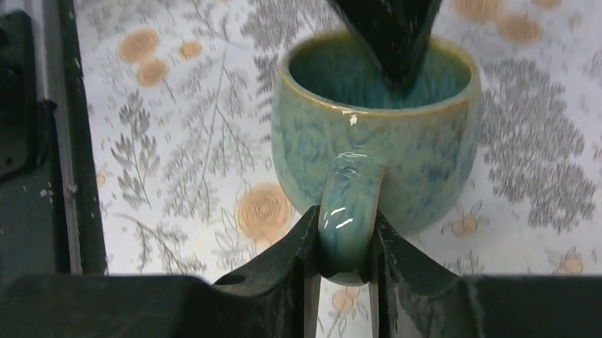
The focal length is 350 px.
(1) At which pixel can you see the handle, and how far away, in cm? Return JSON.
Solution: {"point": [348, 204], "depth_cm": 11.8}
